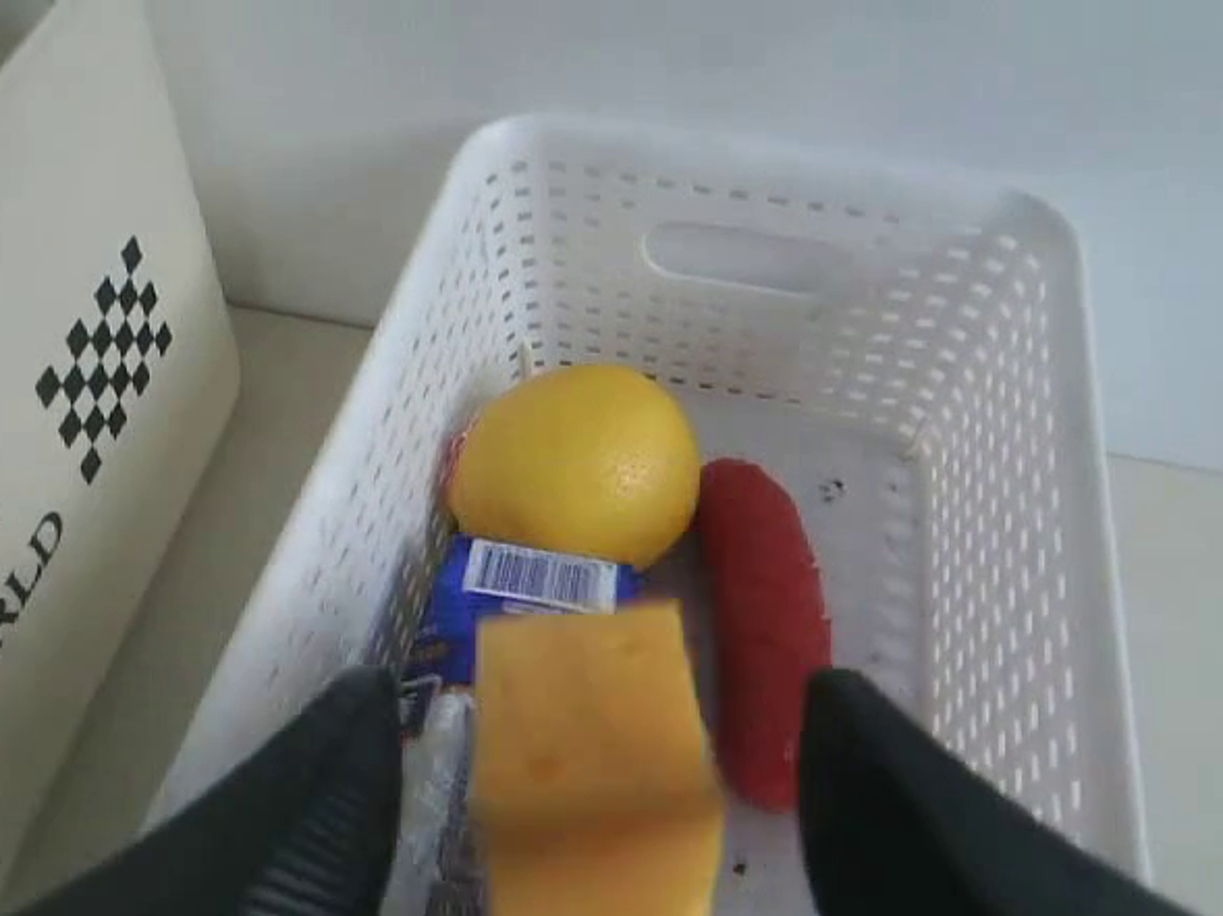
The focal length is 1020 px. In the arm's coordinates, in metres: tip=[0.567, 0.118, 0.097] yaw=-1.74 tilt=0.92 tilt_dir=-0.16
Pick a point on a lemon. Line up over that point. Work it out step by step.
Lemon: pixel (574, 460)
Going straight down, the gripper lands at: (596, 914)
Offset right in the image ≈ -0.007 m
Offset up in the image ≈ 0.088 m
Image right, in the arm's axes = (cos(yaw), sin(yaw)) = (cos(-1.74), sin(-1.74)) = (-0.168, -0.986)
Image up, in the arm's axes = (-sin(yaw), cos(yaw)) = (0.986, -0.168)
Move = offset right * image right + offset up * image up = -0.007 * (-0.168, -0.986) + 0.088 * (0.986, -0.168) = (0.088, -0.008) m
Goal = tip + move = (0.567, 0.118) + (0.088, -0.008) = (0.655, 0.110) m
Length of the move = sqrt(0.088^2 + (-0.008)^2) = 0.088 m
Lined up to begin with (within 0.02 m)? 0.088 >= 0.02, so no
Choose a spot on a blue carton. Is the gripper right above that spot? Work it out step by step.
Blue carton: pixel (526, 590)
Going straight down, the gripper lands at: (596, 914)
Offset right in the image ≈ -0.016 m
Offset up in the image ≈ 0.056 m
Image right, in the arm's axes = (cos(yaw), sin(yaw)) = (cos(-1.74), sin(-1.74)) = (-0.168, -0.986)
Image up, in the arm's axes = (-sin(yaw), cos(yaw)) = (0.986, -0.168)
Move = offset right * image right + offset up * image up = -0.016 * (-0.168, -0.986) + 0.056 * (0.986, -0.168) = (0.058, 0.006) m
Goal = tip + move = (0.567, 0.118) + (0.058, 0.006) = (0.625, 0.124) m
Length of the move = sqrt(0.058^2 + 0.006^2) = 0.058 m
Lined up (within 0.02 m)? 0.058 >= 0.02, so no
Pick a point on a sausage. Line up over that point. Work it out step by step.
Sausage: pixel (765, 622)
Going straight down, the gripper lands at: (596, 914)
Offset right in the image ≈ 0.039 m
Offset up in the image ≈ 0.060 m
Image right, in the arm's axes = (cos(yaw), sin(yaw)) = (cos(-1.74), sin(-1.74)) = (-0.168, -0.986)
Image up, in the arm's axes = (-sin(yaw), cos(yaw)) = (0.986, -0.168)
Move = offset right * image right + offset up * image up = 0.039 * (-0.168, -0.986) + 0.060 * (0.986, -0.168) = (0.053, -0.049) m
Goal = tip + move = (0.567, 0.118) + (0.053, -0.049) = (0.620, 0.069) m
Length of the move = sqrt(0.053^2 + (-0.049)^2) = 0.072 m
Lined up to begin with (within 0.02 m)? 0.072 >= 0.02, so no
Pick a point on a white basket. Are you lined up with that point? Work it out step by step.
White basket: pixel (974, 520)
Going straight down, the gripper lands at: (596, 914)
Offset right in the image ≈ 0.090 m
Offset up in the image ≈ 0.084 m
Image right, in the arm's axes = (cos(yaw), sin(yaw)) = (cos(-1.74), sin(-1.74)) = (-0.168, -0.986)
Image up, in the arm's axes = (-sin(yaw), cos(yaw)) = (0.986, -0.168)
Move = offset right * image right + offset up * image up = 0.090 * (-0.168, -0.986) + 0.084 * (0.986, -0.168) = (0.068, -0.103) m
Goal = tip + move = (0.567, 0.118) + (0.068, -0.103) = (0.635, 0.015) m
Length of the move = sqrt(0.068^2 + (-0.103)^2) = 0.123 m
Lined up (within 0.02 m)? 0.123 >= 0.02, so no
